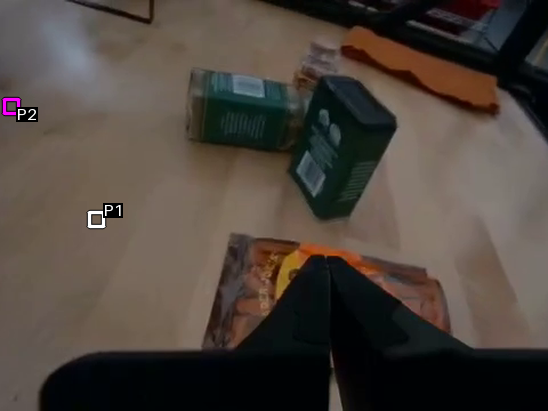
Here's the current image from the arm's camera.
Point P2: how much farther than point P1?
Point P2 sits 5.3 cm further back.
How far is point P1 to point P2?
That's roughly 12.6 cm.
